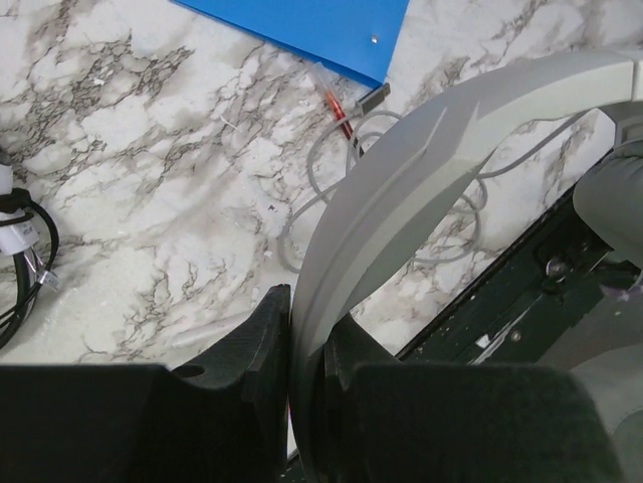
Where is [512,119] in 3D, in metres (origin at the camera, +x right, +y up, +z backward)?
(0.041, 0.028, -0.086)

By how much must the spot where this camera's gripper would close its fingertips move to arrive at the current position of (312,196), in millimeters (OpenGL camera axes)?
(-6, 71, -264)

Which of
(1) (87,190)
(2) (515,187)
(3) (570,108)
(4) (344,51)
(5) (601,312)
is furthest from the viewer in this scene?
(5) (601,312)

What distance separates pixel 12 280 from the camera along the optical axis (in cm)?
34.3

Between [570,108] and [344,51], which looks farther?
[344,51]

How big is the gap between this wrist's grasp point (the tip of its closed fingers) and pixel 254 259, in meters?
0.257

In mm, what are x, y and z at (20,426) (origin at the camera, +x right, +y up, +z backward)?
(-24, -14, -31)

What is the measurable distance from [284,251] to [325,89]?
17.3 centimetres

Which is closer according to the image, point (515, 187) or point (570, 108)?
point (570, 108)

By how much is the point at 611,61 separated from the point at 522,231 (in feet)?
1.421

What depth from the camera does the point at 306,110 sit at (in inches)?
16.15

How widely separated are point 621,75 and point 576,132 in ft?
1.640

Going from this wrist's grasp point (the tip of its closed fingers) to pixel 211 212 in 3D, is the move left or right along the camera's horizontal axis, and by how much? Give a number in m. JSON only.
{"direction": "left", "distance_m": 0.105}

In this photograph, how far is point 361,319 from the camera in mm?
428

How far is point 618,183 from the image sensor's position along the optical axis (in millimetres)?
117

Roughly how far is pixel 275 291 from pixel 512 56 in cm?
48.7

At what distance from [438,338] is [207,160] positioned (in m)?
0.317

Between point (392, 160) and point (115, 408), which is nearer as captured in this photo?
point (115, 408)

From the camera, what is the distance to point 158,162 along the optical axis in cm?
37.4

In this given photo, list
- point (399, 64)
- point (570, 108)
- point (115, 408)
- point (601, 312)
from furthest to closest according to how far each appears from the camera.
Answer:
point (601, 312), point (399, 64), point (570, 108), point (115, 408)

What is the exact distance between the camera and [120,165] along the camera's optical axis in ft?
1.198

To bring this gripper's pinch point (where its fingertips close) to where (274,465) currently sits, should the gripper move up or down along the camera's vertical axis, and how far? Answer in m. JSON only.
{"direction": "down", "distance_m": 0.023}

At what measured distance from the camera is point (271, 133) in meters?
0.401

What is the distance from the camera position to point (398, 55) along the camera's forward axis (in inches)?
17.19

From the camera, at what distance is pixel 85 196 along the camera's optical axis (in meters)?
0.358

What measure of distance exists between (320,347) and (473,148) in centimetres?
5.6

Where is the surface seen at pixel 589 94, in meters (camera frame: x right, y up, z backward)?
(0.059, 0.034, -0.086)
